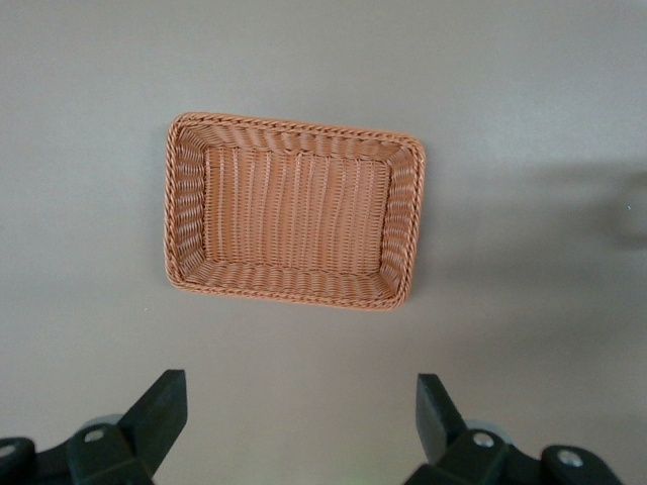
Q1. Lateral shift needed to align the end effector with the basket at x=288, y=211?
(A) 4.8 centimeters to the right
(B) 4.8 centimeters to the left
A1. B

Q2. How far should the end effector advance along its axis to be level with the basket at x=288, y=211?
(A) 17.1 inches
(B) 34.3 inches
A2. A

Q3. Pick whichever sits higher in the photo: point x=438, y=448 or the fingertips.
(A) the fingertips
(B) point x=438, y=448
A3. A

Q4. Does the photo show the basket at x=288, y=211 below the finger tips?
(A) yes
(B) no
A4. B

